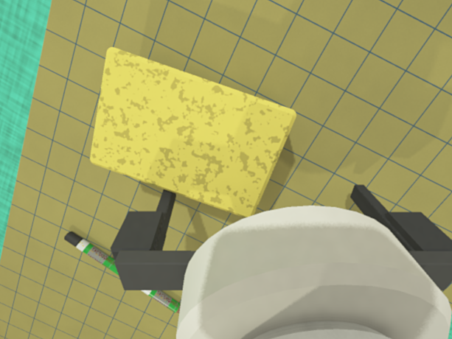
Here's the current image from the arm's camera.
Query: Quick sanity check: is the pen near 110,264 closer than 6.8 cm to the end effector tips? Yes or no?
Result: No.
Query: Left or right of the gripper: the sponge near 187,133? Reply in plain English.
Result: Hmm, left.
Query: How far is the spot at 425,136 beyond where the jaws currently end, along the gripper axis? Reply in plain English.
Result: Approx. 1.5 cm.
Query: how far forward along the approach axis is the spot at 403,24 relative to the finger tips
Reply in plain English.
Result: Around 3.2 cm forward.
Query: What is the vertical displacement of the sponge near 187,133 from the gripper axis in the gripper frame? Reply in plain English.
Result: 4.0 cm up in the tool frame.
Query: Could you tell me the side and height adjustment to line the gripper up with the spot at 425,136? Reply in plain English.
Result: 9.6 cm to the right and 2.8 cm up, roughly.
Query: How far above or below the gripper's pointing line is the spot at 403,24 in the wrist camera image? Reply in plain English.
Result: 8.5 cm up.
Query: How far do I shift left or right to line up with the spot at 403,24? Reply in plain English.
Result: From here, 7.2 cm to the right.
